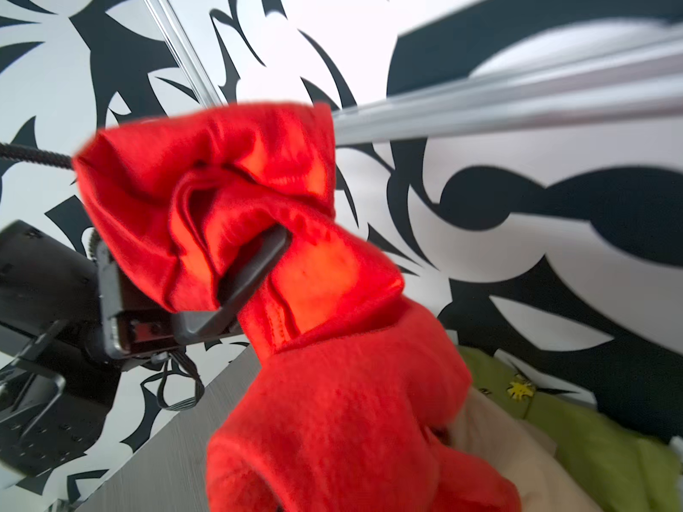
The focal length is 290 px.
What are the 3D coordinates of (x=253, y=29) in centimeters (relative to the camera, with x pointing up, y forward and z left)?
(29.6, 39.6, 12.4)

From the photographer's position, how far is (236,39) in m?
0.43

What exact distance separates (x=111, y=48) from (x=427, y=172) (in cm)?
60.1

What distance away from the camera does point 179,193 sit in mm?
122

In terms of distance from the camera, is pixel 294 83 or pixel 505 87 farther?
pixel 294 83

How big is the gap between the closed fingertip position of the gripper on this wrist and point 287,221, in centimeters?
7.6

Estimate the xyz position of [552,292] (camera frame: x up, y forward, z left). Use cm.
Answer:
(-3.6, 31.5, -22.2)

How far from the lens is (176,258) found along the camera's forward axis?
0.14 metres

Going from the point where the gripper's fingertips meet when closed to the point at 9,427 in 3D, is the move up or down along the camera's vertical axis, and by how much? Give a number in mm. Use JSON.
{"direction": "down", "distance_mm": 54}

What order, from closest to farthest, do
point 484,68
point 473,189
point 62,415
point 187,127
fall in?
1. point 187,127
2. point 62,415
3. point 484,68
4. point 473,189

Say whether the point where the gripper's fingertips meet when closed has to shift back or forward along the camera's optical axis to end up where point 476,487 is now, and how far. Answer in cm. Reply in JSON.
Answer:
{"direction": "back", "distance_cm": 2.4}

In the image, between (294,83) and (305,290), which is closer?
(305,290)

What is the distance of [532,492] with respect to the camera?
180 millimetres

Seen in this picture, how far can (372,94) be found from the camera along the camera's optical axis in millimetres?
326

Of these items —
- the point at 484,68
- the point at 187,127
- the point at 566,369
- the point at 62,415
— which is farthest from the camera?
the point at 566,369

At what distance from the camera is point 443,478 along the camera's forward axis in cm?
8.4

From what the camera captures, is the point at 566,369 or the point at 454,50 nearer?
the point at 454,50

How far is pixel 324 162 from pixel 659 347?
34.4 cm

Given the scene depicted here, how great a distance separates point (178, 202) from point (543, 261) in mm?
331

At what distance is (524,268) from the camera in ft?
1.06

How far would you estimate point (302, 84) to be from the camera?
1.292ft

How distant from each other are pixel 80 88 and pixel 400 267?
2.084ft

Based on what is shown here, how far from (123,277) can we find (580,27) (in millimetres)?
303

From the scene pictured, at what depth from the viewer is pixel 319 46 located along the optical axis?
335 mm

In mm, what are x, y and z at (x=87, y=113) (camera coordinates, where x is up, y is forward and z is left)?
(242, 498, 461)

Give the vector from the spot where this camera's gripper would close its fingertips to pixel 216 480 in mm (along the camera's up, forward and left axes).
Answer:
(-10, -12, 31)

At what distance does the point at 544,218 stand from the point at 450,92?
142 mm
